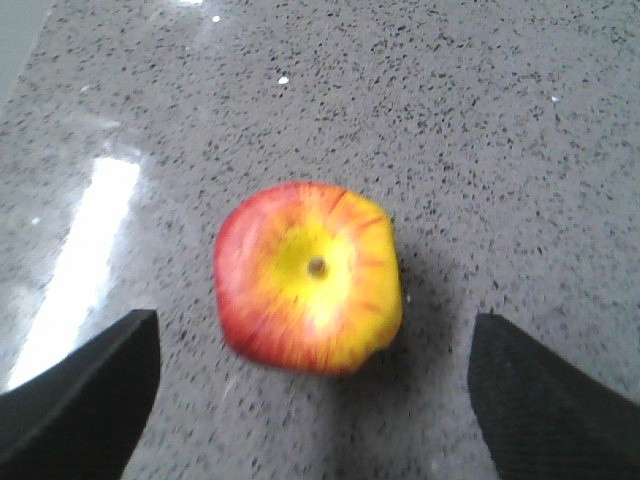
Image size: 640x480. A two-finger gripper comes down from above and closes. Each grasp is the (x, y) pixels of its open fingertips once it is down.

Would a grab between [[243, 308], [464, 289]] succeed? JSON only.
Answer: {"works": false, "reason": "finger_hits_object"}

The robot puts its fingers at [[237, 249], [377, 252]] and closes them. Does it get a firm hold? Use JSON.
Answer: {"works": false, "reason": "too_narrow"}

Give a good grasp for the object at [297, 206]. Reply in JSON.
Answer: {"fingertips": [[195, 291], [416, 282]]}

